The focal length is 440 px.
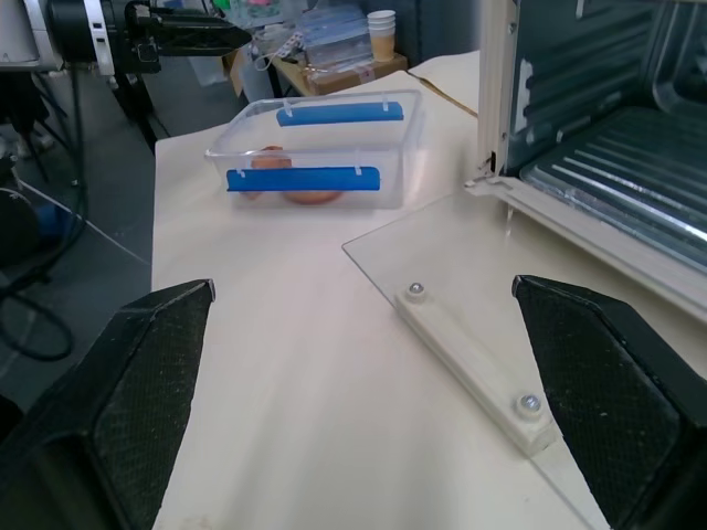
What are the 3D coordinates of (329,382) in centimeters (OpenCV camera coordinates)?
(-1.1, 7.7, 28.2)

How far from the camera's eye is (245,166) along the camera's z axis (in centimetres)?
39.3

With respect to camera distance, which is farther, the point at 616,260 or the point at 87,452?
the point at 616,260

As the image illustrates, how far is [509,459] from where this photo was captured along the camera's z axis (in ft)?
0.742

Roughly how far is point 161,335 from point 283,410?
213 mm

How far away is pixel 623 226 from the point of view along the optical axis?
0.939 ft

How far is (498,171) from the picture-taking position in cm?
35.4

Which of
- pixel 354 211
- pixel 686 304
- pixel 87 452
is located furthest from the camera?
pixel 354 211

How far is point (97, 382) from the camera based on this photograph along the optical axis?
2.40 inches

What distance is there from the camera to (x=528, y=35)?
0.301m

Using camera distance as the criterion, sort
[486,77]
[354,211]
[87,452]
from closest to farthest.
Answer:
1. [87,452]
2. [486,77]
3. [354,211]

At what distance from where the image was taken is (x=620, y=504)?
6.6 centimetres

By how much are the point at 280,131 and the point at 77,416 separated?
0.482 metres

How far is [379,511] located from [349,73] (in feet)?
2.895

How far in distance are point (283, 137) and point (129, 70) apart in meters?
0.197

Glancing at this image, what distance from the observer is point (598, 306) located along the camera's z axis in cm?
7.6

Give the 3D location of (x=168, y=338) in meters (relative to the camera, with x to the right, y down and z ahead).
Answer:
(-0.032, 0.014, 0.078)

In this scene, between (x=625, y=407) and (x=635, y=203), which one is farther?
(x=635, y=203)

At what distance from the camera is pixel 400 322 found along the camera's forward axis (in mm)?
308

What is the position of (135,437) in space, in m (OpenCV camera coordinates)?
(-0.032, 0.026, 0.065)

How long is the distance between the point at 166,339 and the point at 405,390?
212 mm

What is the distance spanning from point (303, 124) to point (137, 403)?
450mm

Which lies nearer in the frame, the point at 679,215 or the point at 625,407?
the point at 625,407
